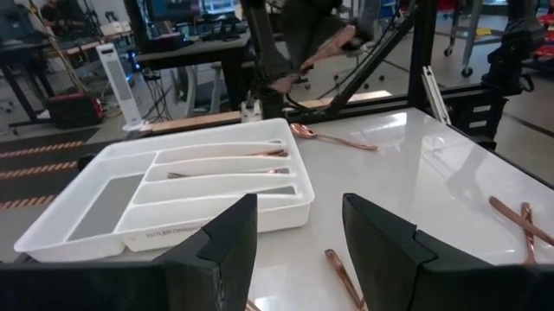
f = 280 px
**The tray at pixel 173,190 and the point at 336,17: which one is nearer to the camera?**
the point at 336,17

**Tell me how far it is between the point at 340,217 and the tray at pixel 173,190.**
roughly 265 millimetres

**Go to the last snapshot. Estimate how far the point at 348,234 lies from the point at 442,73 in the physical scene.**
roughly 4044 millimetres

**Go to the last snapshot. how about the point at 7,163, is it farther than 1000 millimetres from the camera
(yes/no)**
yes

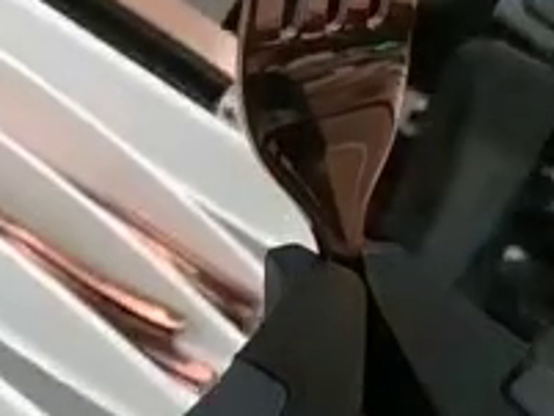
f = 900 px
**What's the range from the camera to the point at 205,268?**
roughly 482 millimetres

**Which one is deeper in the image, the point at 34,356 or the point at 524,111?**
the point at 34,356

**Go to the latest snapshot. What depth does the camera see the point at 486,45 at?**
roughly 198 millimetres

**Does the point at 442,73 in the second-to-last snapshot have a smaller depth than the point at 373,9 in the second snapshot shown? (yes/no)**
no

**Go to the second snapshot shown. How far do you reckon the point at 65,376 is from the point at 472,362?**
roughly 339 millimetres

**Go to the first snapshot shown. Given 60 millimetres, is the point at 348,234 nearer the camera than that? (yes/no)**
no

